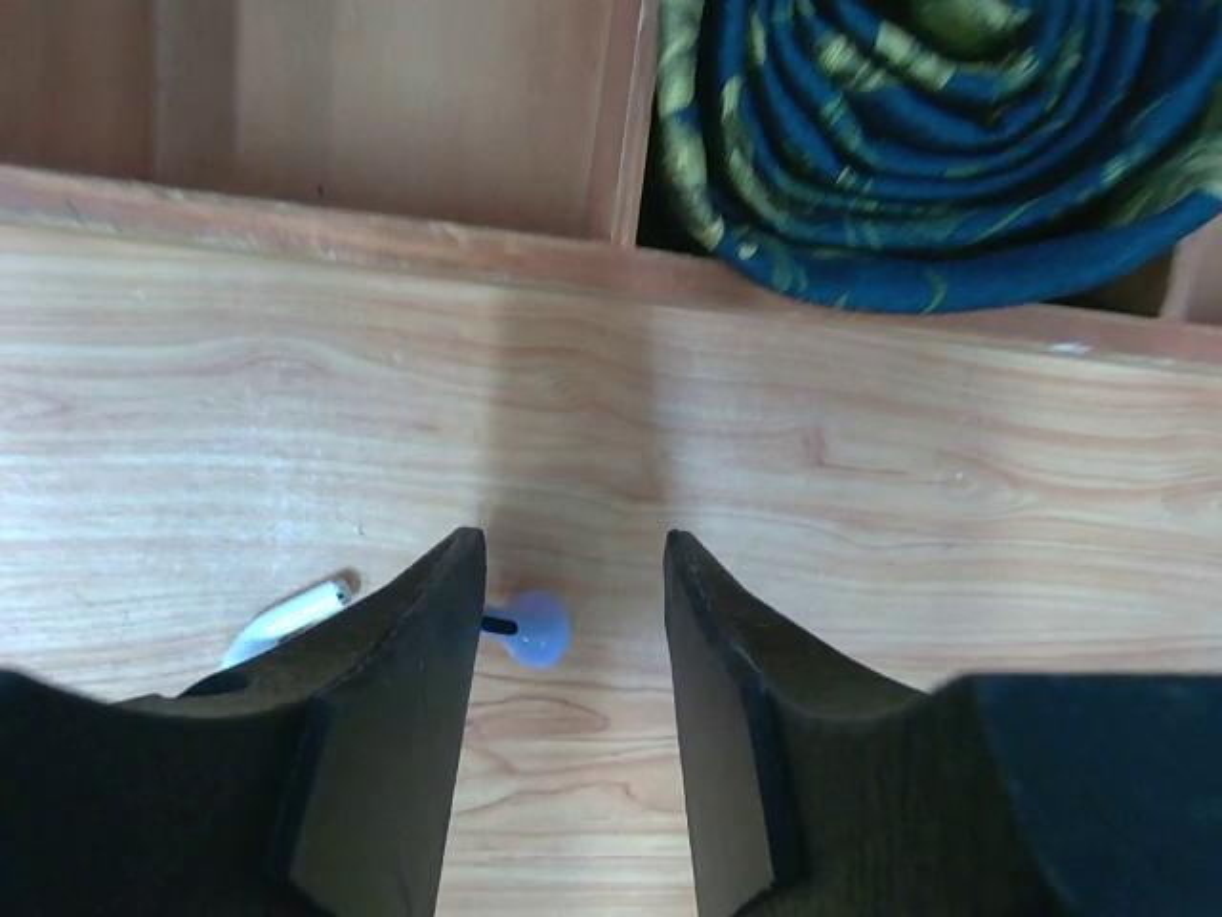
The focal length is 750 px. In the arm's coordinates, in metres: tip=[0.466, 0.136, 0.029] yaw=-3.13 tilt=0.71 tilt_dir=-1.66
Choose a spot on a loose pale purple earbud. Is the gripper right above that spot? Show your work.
Loose pale purple earbud: pixel (539, 627)
Going straight down, the gripper lands at: (570, 537)
Offset right in the image ~ -0.007 m
Offset up in the image ~ -0.019 m
Image right, in the arm's axes = (cos(yaw), sin(yaw)) = (cos(-3.13), sin(-3.13)) = (-1.000, -0.012)
Image up, in the arm's axes = (-sin(yaw), cos(yaw)) = (0.012, -1.000)
Move = offset right * image right + offset up * image up = -0.007 * (-1.000, -0.012) + (-0.019) * (0.012, -1.000) = (0.007, 0.019) m
New position = tip + move = (0.466, 0.136) + (0.007, 0.019) = (0.473, 0.155) m
Distance to move = sqrt(0.007**2 + 0.019**2) = 0.02025 m
Lined up (within 0.02 m)? 0.02025 >= 0.02, so no
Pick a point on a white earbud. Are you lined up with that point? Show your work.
White earbud: pixel (287, 616)
Going straight down, the gripper lands at: (570, 537)
Offset right in the image ~ -0.058 m
Offset up in the image ~ -0.014 m
Image right, in the arm's axes = (cos(yaw), sin(yaw)) = (cos(-3.13), sin(-3.13)) = (-1.000, -0.012)
Image up, in the arm's axes = (-sin(yaw), cos(yaw)) = (0.012, -1.000)
Move = offset right * image right + offset up * image up = -0.058 * (-1.000, -0.012) + (-0.014) * (0.012, -1.000) = (0.058, 0.015) m
New position = tip + move = (0.466, 0.136) + (0.058, 0.015) = (0.524, 0.151) m
Distance to move = sqrt(0.058**2 + 0.015**2) = 0.060 m
Lined up (within 0.02 m)? 0.060 >= 0.02, so no
